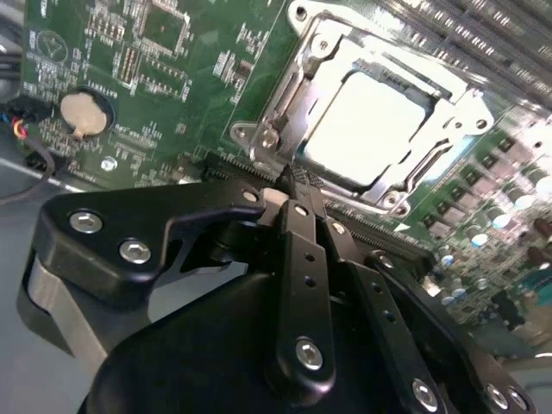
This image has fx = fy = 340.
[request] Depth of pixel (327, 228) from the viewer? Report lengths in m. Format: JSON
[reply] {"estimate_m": 0.122}
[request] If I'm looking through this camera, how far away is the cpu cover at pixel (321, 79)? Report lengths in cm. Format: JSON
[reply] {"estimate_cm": 13.8}
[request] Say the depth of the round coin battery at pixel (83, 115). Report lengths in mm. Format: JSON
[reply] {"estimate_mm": 151}
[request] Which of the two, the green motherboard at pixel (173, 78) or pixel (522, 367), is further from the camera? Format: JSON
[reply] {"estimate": "pixel (522, 367)"}
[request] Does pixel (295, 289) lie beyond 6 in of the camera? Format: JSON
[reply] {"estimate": false}
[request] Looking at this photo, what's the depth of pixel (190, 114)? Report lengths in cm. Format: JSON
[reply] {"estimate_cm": 15.6}
